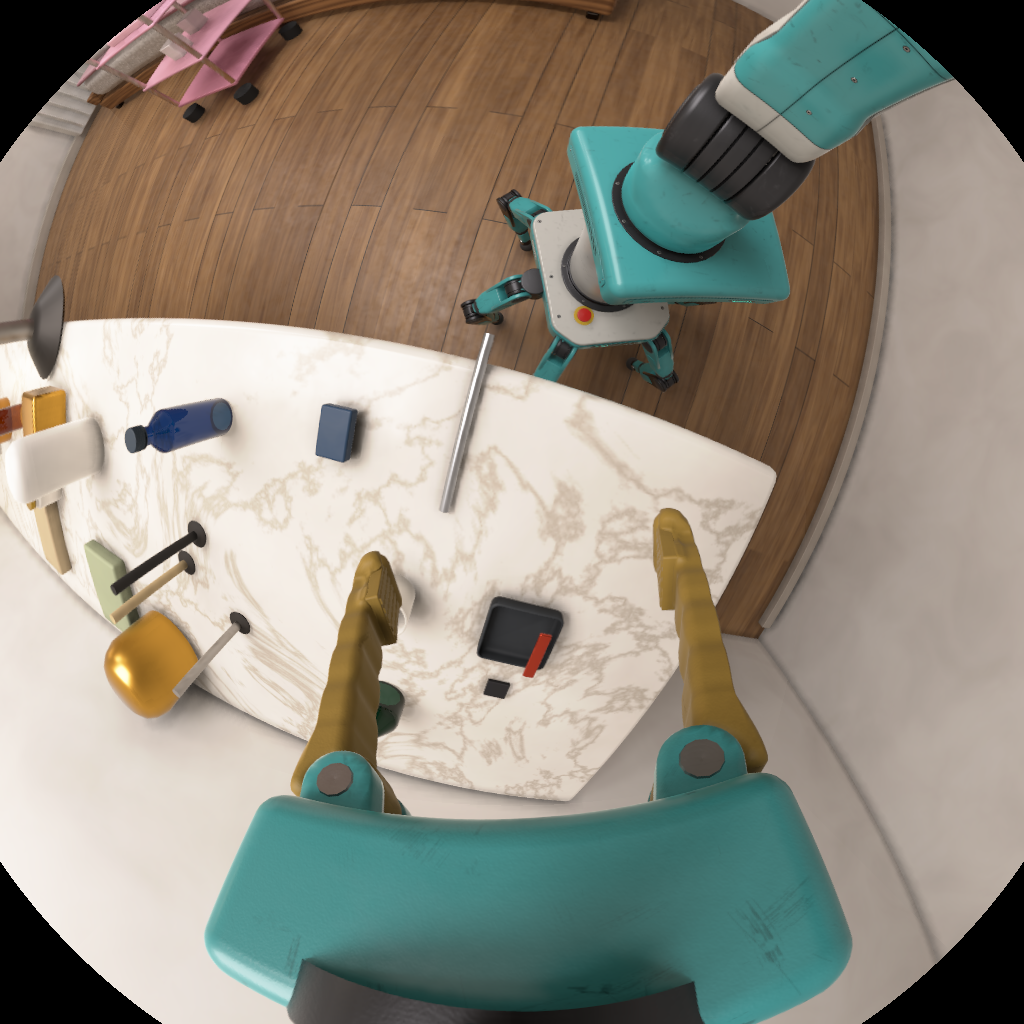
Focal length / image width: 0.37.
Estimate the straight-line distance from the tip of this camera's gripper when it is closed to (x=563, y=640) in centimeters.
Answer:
35.4

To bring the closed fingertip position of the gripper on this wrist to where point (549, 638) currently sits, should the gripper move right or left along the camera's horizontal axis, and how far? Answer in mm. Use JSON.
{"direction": "right", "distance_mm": 40}

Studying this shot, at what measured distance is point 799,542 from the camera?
4.591ft

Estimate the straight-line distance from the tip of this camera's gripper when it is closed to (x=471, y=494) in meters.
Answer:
0.25

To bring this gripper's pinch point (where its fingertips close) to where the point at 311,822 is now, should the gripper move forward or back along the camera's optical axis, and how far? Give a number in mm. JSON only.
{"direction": "back", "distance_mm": 133}

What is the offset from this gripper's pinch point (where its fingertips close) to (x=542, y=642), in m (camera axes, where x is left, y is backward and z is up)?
(-0.032, -0.253, -0.133)

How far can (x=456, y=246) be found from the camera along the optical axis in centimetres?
105.2

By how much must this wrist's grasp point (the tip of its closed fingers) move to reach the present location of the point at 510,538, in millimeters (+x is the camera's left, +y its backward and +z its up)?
(6, -261, -8)

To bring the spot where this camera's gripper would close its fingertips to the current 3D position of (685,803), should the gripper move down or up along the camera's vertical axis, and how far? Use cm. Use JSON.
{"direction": "down", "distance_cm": 2.1}

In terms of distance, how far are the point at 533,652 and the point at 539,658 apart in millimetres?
13

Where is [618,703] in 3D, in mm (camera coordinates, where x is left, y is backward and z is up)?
(-173, -535, -310)

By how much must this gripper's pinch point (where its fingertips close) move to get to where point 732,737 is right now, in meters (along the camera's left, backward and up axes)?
(-0.040, 0.119, -0.022)

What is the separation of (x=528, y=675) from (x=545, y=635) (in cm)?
7.0

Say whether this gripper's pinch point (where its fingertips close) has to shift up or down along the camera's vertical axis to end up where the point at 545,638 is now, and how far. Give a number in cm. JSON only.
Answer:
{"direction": "down", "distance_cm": 12.7}

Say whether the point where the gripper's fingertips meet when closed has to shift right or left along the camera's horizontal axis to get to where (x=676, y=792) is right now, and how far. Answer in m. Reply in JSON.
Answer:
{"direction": "right", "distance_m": 0.025}

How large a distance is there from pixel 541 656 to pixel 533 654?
0.035 ft

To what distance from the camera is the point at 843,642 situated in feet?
3.43

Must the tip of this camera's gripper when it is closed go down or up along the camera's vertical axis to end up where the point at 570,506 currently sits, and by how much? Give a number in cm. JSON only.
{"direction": "up", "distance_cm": 2.9}

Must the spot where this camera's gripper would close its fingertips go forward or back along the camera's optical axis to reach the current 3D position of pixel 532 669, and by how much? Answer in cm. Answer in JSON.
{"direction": "forward", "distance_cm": 26.9}

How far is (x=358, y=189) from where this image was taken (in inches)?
37.44
